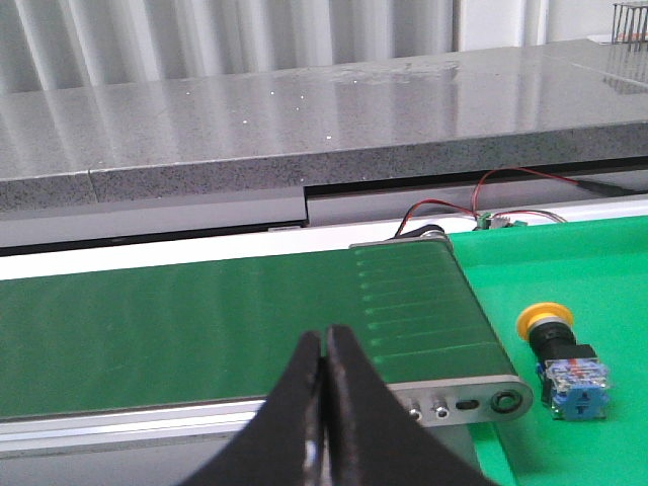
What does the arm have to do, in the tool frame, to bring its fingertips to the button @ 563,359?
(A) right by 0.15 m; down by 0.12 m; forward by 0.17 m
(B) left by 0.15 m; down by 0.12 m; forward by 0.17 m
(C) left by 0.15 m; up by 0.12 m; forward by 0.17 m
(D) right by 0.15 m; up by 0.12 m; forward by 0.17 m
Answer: A
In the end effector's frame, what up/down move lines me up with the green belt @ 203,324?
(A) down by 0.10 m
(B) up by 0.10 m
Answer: A
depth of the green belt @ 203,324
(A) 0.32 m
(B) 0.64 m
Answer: A
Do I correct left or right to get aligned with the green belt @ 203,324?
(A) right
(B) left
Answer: B
